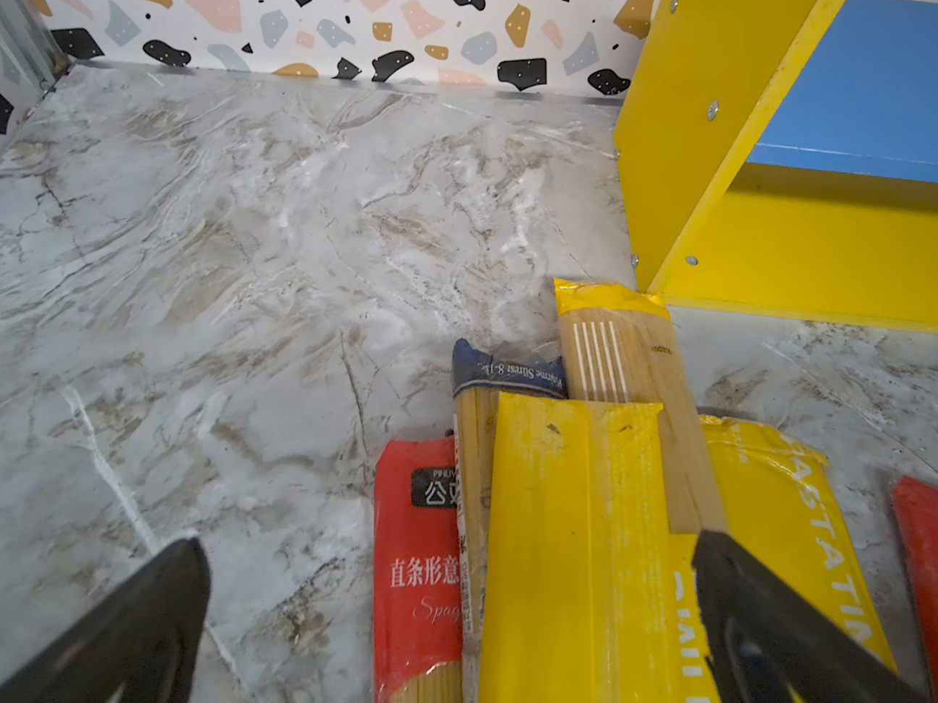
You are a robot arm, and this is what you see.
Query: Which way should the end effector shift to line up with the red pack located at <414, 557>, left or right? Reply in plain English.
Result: To bring the tool in line with the red pack located at <414, 557>, nudge it left.
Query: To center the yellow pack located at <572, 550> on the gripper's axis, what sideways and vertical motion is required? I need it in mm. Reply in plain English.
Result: The in-plane displacement from the gripper axis to the yellow pack located at <572, 550> amounts to 54 mm right and 101 mm down.
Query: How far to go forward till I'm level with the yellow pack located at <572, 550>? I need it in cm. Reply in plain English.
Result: The approach-axis offset between the TCP and the yellow pack located at <572, 550> is 8.2 cm.
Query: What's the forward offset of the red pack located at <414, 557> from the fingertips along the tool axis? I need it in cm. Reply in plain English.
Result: Measured along the approach axis, the fingertips are short of the red pack located at <414, 557> by 10.5 cm.
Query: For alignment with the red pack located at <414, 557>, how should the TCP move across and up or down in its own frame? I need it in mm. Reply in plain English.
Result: In the end effector's frame, pointing the fingers straight at the red pack located at <414, 557> calls for a shift of 18 mm left and 135 mm down.
